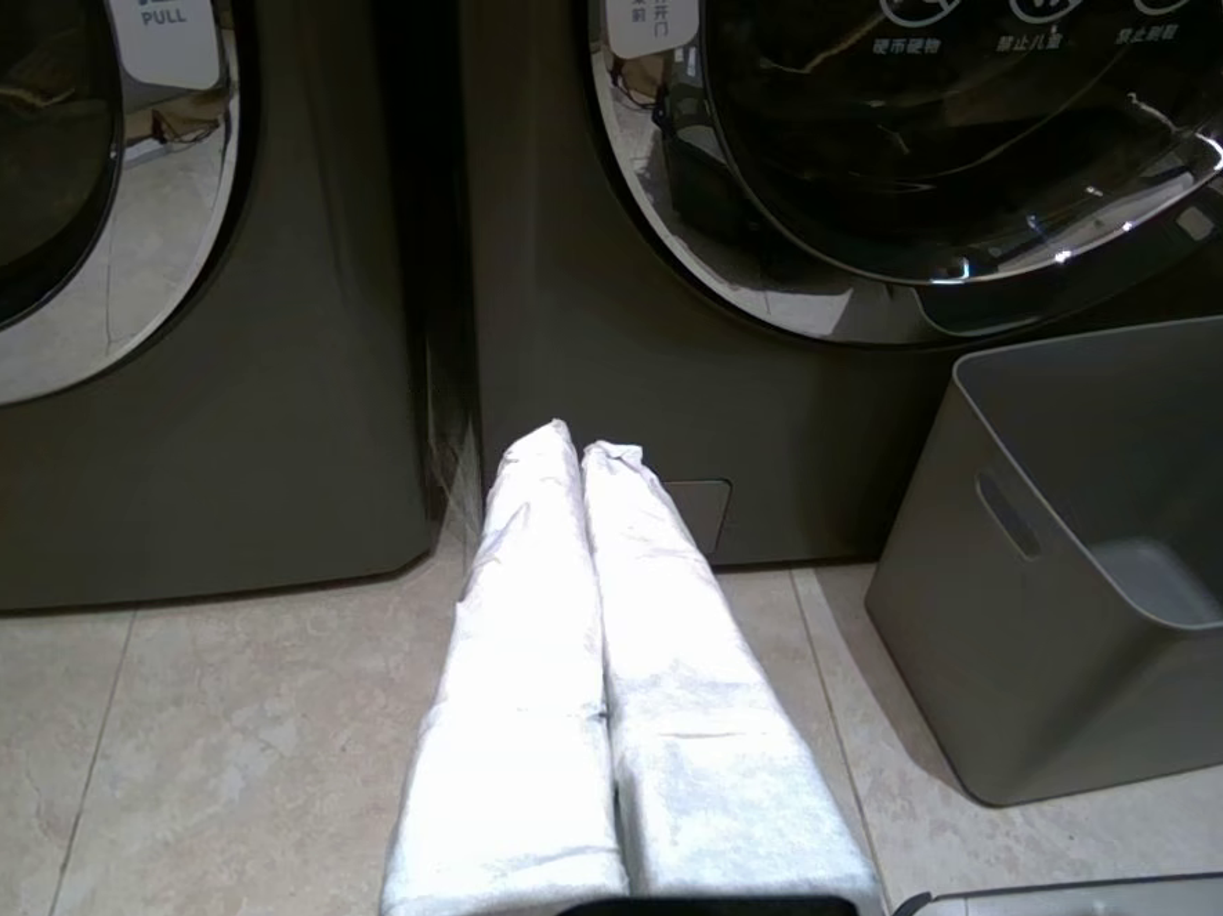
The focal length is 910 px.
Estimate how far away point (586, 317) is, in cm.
67.9
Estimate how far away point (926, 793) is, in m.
0.78
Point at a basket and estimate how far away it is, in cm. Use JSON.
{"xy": [1060, 650], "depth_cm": 61.4}
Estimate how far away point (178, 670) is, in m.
0.89
